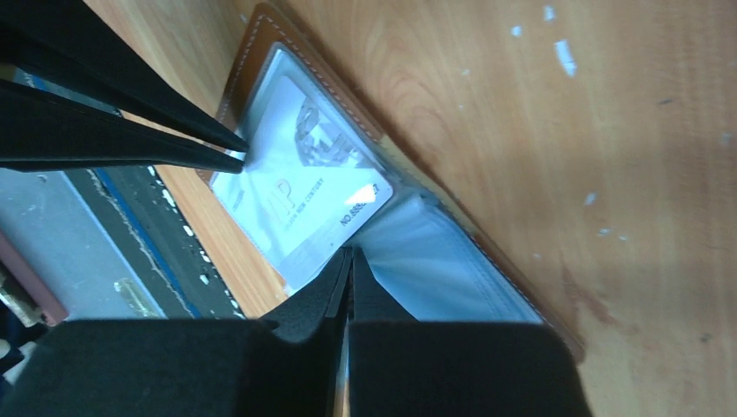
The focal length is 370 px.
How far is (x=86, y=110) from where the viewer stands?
0.312 feet

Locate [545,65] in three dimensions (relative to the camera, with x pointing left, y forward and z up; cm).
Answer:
(-4.4, 9.1, 3.5)

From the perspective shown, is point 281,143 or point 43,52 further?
point 281,143

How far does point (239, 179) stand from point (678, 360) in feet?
0.545

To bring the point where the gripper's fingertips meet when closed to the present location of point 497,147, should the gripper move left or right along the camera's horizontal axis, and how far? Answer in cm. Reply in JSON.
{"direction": "right", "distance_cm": 4.4}

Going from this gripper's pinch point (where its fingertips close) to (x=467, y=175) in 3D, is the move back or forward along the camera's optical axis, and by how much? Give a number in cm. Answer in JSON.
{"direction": "back", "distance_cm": 3.3}

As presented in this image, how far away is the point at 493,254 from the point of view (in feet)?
0.410

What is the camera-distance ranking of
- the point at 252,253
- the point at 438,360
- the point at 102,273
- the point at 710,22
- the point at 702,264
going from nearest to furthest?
the point at 438,360, the point at 710,22, the point at 702,264, the point at 252,253, the point at 102,273

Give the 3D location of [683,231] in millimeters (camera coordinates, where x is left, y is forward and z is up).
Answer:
(-80, 93, -6)

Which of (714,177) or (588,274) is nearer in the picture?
(714,177)

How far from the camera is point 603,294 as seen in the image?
113 mm

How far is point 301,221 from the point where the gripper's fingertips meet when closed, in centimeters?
2.5

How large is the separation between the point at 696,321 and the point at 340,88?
0.123 m

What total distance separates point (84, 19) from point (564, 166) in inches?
5.02

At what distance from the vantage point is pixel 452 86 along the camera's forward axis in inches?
4.14

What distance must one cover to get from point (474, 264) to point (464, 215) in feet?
0.057

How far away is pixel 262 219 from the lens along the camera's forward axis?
166 mm

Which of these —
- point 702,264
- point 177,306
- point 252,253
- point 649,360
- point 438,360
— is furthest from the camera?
point 177,306

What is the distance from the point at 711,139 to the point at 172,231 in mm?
260

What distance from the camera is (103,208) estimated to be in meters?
0.274

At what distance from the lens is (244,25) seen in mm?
132

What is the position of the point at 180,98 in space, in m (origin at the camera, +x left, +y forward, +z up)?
(0.058, 0.117, 0.034)

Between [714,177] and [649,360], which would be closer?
[714,177]

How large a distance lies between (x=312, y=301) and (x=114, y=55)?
0.083 meters

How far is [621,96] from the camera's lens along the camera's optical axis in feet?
0.283

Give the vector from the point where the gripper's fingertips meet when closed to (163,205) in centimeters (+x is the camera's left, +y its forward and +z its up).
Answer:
(12.0, 8.3, 2.0)

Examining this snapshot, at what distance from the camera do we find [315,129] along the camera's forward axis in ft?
0.425
